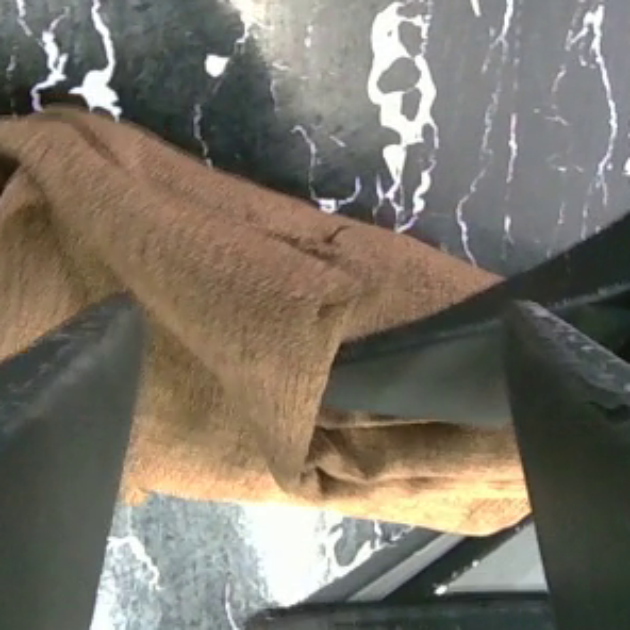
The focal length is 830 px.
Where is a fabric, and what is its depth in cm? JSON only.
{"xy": [67, 211], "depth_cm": 14.9}
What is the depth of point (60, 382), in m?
0.103
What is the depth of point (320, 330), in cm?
14.0
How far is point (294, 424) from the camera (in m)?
0.151
